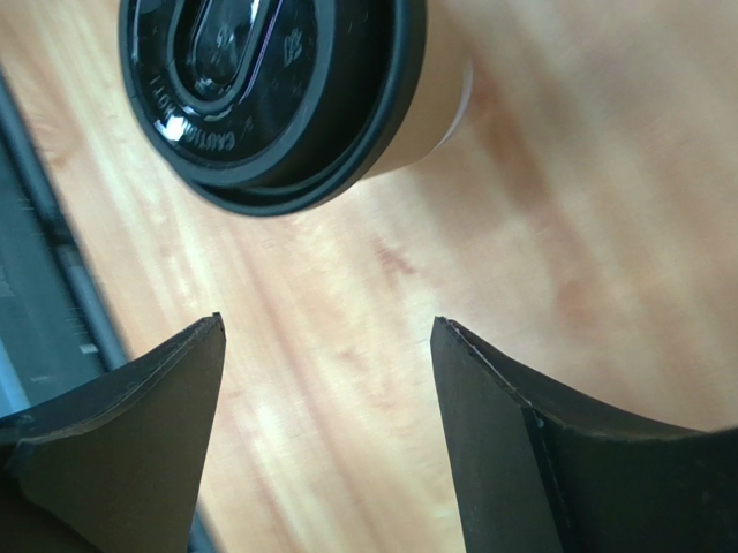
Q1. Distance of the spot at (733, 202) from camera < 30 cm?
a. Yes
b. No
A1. a

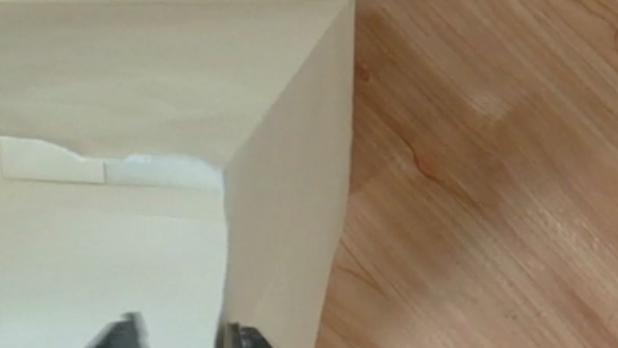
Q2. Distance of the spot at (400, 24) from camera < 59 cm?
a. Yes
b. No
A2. a

